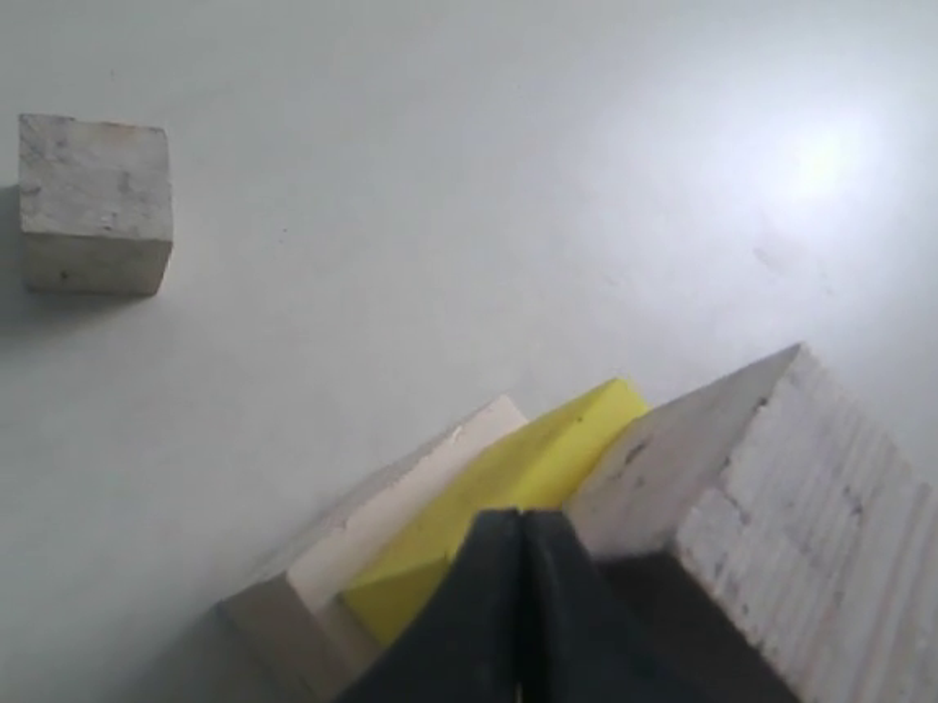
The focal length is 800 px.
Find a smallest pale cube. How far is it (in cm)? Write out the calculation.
Location: (92, 179)
Edges: (96, 123), (96, 293)
Span in pixels = 293 − 123 = 170 px
Physical span ≈ 5.3 cm
Depth = focal length × physical span / span in pixels = 800 × 5.3 / 170 = 24.9 cm
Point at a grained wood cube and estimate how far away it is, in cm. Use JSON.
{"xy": [786, 523], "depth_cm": 11.9}
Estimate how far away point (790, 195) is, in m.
0.47
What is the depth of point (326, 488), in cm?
27.8
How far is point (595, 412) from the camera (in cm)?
17.1
